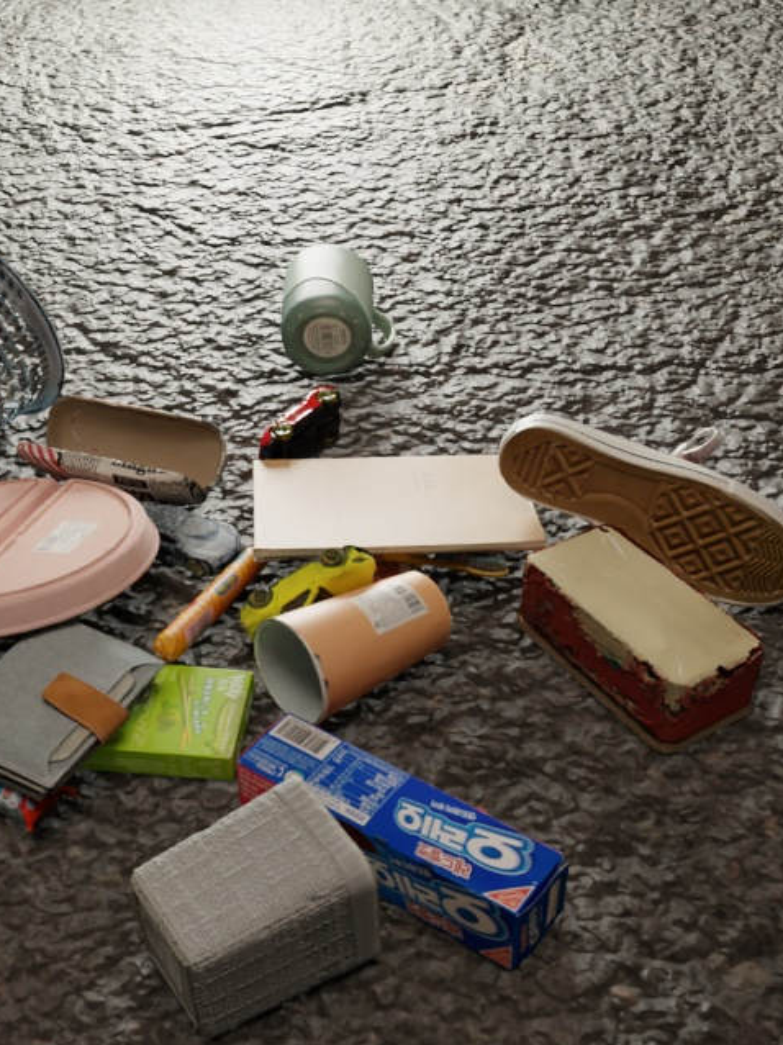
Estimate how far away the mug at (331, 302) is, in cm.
135.7
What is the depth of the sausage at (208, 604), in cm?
108.6
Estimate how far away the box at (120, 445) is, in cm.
120.0
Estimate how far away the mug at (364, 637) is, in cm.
103.1
